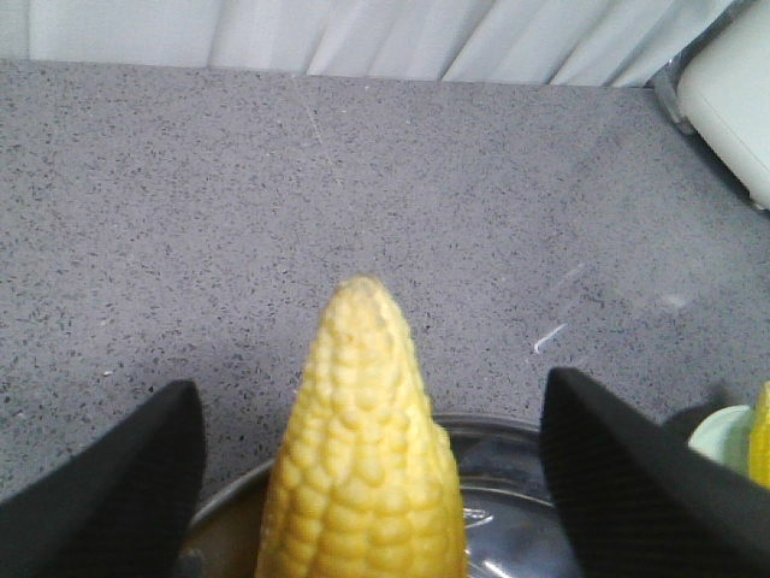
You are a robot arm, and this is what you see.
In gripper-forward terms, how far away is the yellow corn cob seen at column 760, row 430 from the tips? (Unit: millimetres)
189 millimetres
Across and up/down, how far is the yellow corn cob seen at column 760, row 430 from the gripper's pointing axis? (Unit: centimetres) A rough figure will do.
23 centimetres right; 15 centimetres down
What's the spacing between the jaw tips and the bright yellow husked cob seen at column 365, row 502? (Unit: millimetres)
25 millimetres
